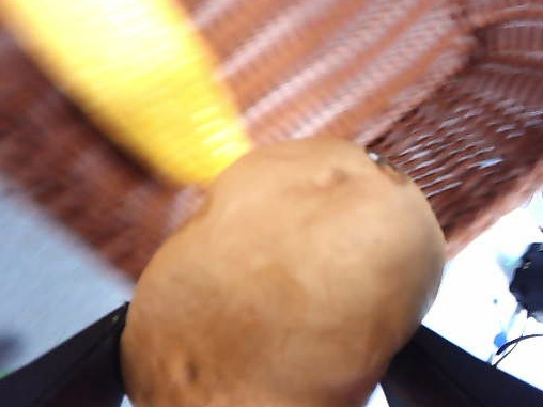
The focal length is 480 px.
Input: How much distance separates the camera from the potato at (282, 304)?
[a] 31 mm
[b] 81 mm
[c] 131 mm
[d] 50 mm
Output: b
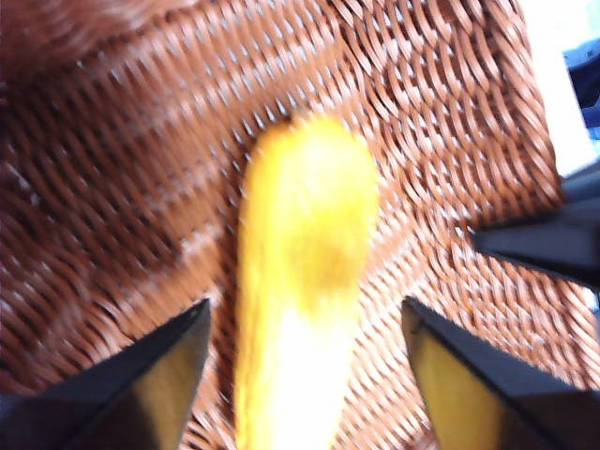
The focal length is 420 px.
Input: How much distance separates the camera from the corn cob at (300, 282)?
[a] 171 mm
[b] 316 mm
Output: a
